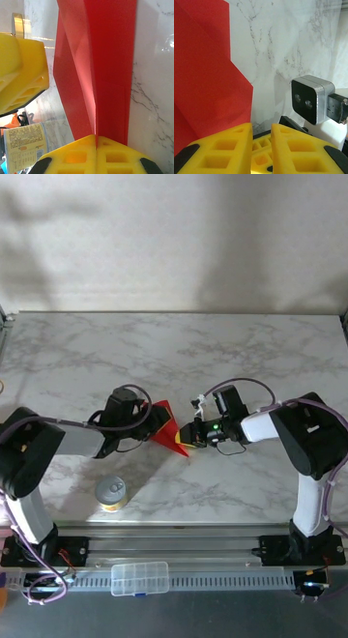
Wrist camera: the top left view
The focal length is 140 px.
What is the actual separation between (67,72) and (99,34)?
0.068 meters

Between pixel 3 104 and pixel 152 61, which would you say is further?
pixel 3 104

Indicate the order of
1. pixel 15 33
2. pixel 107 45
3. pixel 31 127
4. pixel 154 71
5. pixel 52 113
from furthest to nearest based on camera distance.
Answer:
pixel 15 33 → pixel 31 127 → pixel 52 113 → pixel 107 45 → pixel 154 71

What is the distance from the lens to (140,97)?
71mm

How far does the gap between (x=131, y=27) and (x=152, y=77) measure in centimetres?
2.9

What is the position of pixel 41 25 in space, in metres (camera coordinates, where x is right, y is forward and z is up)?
(-0.073, 0.236, 0.100)

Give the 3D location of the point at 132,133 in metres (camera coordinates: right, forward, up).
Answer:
(0.025, 0.077, -0.026)

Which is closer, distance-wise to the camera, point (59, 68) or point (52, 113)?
point (59, 68)

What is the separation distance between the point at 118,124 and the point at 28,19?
0.340 m

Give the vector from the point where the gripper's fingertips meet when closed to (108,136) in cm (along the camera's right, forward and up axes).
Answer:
(0.8, 0.1, 0.4)

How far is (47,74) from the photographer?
79 millimetres

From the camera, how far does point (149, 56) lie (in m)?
0.065

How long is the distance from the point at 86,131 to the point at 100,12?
91 millimetres

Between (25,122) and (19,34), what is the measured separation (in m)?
0.268

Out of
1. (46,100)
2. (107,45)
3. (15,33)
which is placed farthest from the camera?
(15,33)

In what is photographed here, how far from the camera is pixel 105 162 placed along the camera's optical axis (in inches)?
2.35

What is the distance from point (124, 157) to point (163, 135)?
0.069 feet

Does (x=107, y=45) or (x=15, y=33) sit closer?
(x=107, y=45)

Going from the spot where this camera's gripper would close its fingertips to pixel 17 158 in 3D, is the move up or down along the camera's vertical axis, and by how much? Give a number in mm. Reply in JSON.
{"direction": "down", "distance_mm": 76}

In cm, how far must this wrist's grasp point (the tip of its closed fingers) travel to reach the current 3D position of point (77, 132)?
4.9

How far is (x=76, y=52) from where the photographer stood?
0.119 m

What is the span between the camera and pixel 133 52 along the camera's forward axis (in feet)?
0.239

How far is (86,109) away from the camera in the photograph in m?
0.120

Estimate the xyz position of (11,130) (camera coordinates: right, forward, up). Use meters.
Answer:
(-0.128, 0.249, -0.075)

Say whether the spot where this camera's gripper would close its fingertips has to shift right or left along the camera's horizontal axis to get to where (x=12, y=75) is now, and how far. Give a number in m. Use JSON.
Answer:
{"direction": "left", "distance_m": 0.036}

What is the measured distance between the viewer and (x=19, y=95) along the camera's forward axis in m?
0.089

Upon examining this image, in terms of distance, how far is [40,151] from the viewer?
245 millimetres
